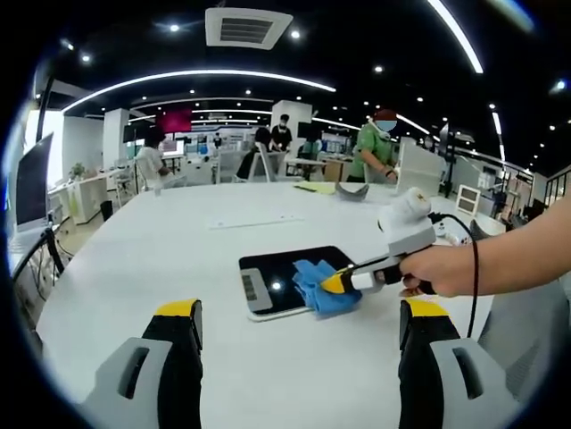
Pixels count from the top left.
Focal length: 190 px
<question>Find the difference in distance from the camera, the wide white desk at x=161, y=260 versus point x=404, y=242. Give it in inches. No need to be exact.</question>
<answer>around 5 inches</answer>
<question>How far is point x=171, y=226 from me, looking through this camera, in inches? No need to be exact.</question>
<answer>around 19 inches</answer>
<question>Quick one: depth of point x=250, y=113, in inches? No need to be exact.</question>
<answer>around 228 inches</answer>
